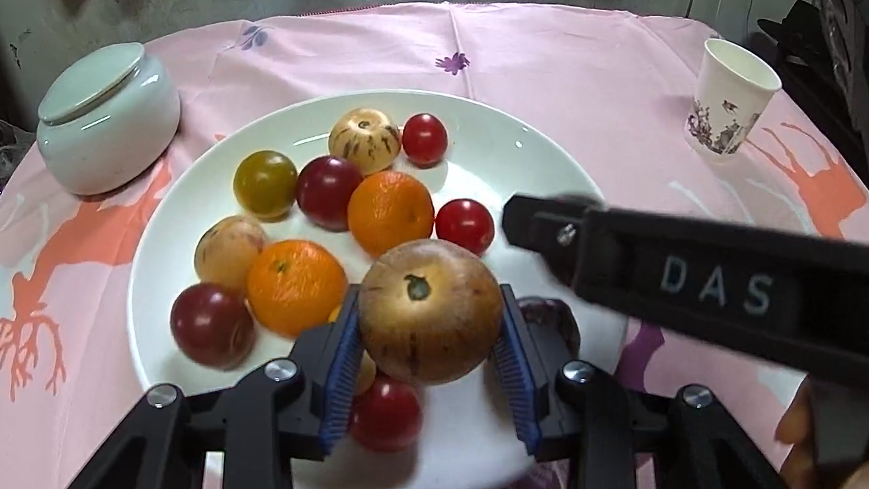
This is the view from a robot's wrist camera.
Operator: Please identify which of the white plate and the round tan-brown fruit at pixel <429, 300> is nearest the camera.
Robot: The round tan-brown fruit is in front.
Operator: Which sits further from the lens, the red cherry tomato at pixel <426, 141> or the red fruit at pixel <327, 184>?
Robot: The red cherry tomato is further.
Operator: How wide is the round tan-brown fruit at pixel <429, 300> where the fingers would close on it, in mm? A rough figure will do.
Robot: Approximately 37 mm.
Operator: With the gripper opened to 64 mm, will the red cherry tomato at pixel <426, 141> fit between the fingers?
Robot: yes
